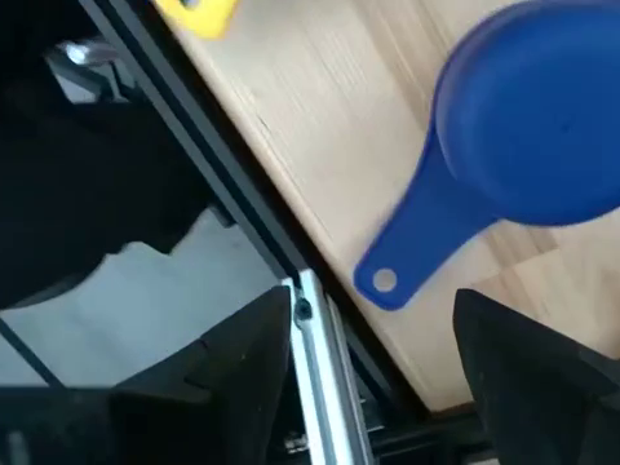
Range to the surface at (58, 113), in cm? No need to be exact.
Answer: 42 cm
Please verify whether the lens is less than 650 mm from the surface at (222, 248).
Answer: No
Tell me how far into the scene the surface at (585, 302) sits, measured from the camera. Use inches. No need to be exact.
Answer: 7 in
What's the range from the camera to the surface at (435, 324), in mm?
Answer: 206 mm
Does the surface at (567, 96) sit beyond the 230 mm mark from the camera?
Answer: No
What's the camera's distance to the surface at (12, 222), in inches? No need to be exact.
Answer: 17 in
